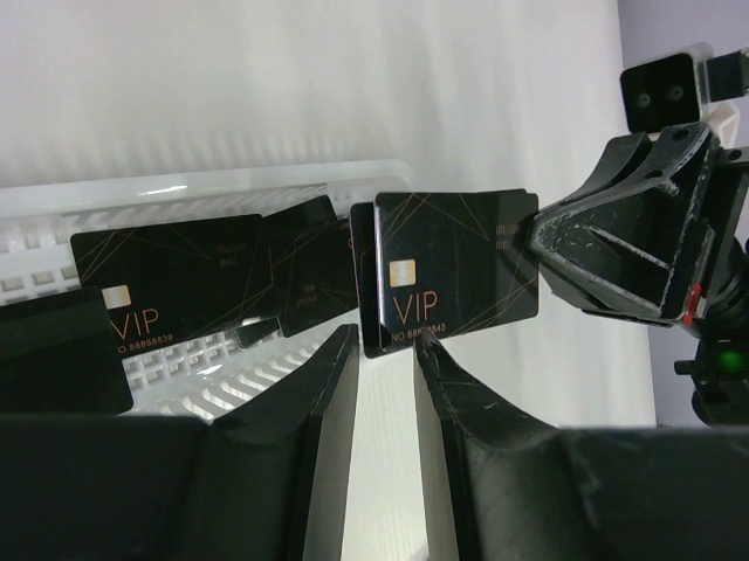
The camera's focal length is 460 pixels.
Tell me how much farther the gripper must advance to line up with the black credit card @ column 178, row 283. Something like 4.9 centimeters.
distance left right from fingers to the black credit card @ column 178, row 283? Probably 9.2 centimeters left.
